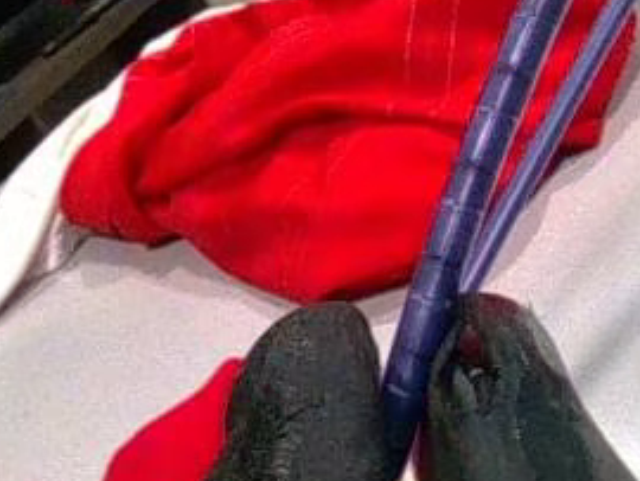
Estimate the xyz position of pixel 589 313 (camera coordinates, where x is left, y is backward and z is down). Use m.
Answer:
(-0.070, -0.251, 0.019)

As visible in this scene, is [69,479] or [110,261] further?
[110,261]

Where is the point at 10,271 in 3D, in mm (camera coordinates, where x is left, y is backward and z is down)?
(165, -516, 17)

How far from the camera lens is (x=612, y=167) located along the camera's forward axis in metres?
0.30

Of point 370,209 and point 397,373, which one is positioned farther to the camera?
point 370,209

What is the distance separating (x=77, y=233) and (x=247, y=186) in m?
0.19

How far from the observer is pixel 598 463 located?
2.66 inches

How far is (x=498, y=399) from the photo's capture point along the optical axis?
0.07m

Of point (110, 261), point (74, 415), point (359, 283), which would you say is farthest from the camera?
point (110, 261)

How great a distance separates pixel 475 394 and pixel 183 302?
1.065 feet

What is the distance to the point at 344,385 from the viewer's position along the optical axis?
79mm

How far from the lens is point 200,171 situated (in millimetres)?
389

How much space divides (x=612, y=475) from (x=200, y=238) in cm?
33.3

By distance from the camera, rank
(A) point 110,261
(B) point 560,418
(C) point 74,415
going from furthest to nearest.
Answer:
(A) point 110,261 > (C) point 74,415 > (B) point 560,418

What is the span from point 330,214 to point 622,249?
9.6cm

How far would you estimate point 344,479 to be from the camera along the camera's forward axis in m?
0.07

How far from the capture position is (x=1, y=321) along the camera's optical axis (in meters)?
0.50

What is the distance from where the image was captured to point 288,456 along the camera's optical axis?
0.07 meters

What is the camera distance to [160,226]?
1.423 ft

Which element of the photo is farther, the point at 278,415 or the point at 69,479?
the point at 69,479

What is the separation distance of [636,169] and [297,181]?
11.3 centimetres

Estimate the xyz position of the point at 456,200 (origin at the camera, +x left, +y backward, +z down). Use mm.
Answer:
(-13, -95, -4)
